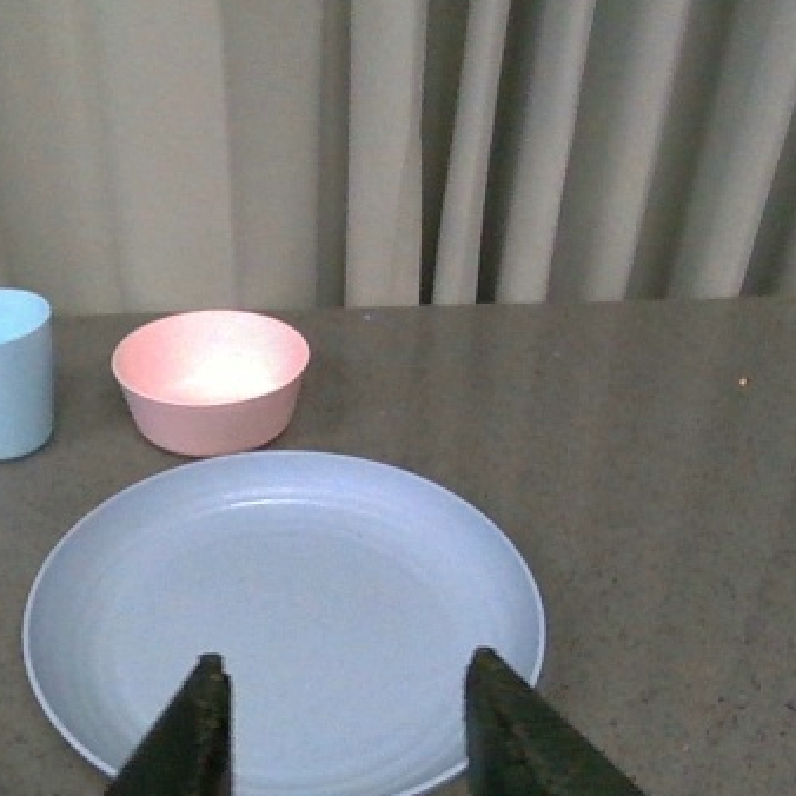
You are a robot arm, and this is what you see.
Going 10 cm along the direction the fingers point: short of the light blue plate at x=286, y=620 still?
yes
